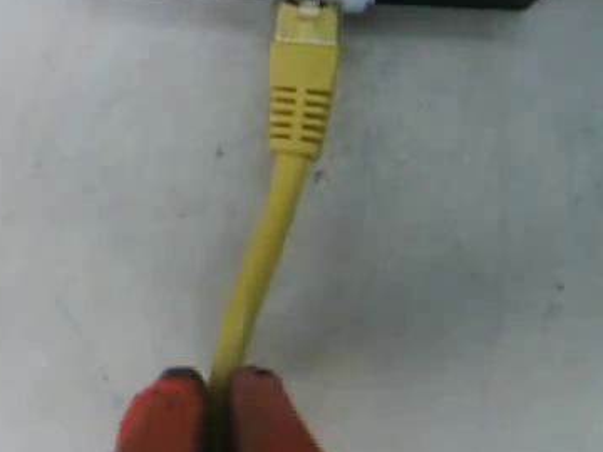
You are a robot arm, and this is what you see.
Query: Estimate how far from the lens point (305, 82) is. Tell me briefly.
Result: That's 123 mm.
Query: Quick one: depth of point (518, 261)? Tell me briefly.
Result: Around 149 mm.
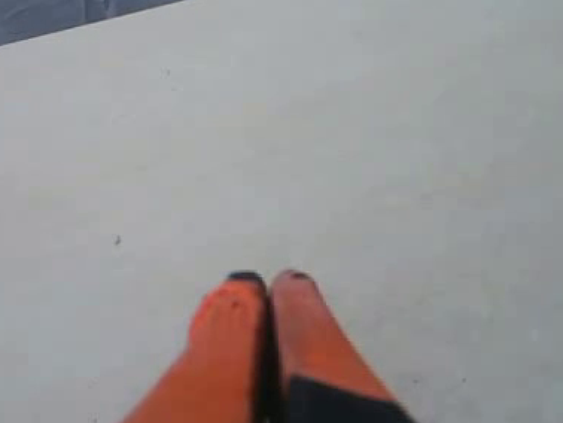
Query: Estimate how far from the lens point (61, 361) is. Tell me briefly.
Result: That's 419 mm.
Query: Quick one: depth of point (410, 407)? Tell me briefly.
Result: Around 398 mm.
